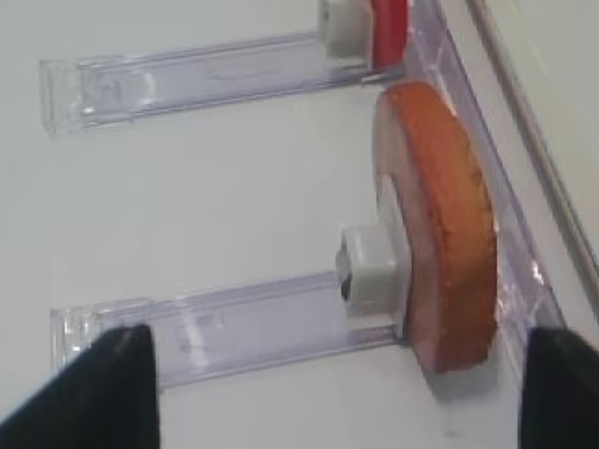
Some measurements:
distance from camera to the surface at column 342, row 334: 341 mm
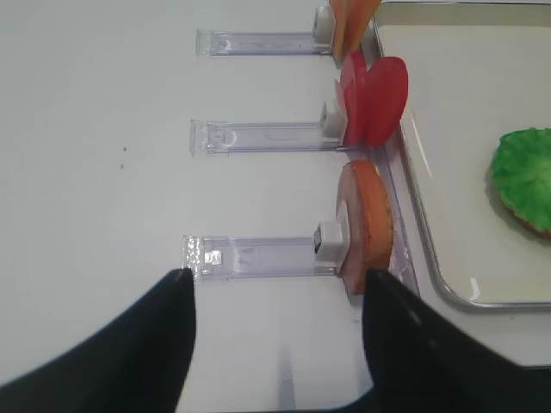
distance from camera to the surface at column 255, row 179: 387 mm
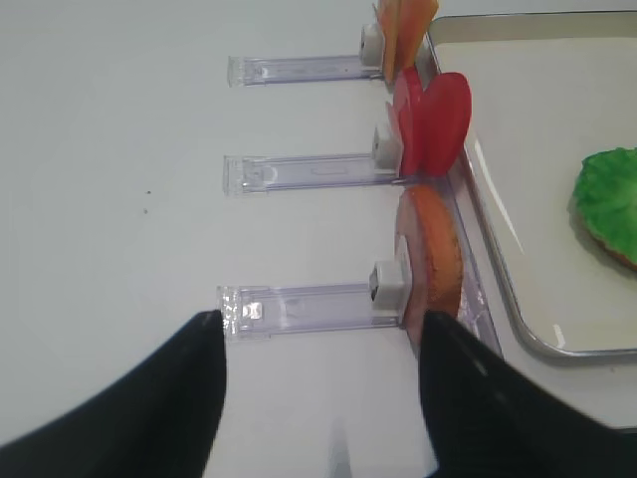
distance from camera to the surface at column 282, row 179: 409 mm
